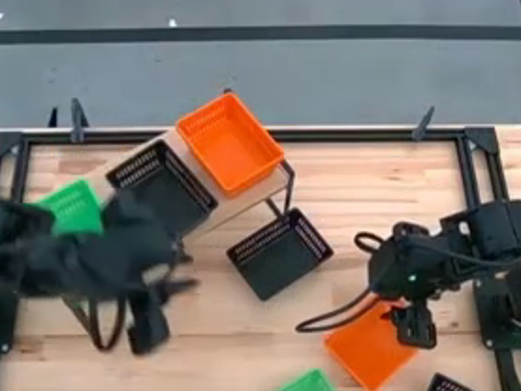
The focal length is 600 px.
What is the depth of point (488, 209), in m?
0.702
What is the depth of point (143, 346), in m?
0.608
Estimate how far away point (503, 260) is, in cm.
68.6
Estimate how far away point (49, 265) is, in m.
0.514
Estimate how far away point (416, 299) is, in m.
0.833
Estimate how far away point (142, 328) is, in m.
0.607
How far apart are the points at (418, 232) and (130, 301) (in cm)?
45.2
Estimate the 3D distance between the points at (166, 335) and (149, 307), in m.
0.034
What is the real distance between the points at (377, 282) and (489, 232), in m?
0.164
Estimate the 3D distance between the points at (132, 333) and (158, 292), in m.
0.052
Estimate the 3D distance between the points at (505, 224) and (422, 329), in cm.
19.5
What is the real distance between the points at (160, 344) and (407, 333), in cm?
35.9
